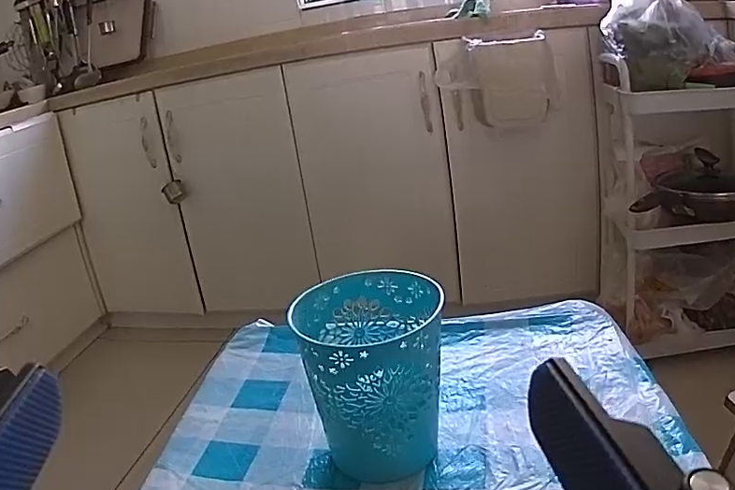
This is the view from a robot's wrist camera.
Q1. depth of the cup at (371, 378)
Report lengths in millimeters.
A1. 420 millimeters.

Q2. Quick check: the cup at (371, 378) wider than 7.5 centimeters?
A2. Yes.

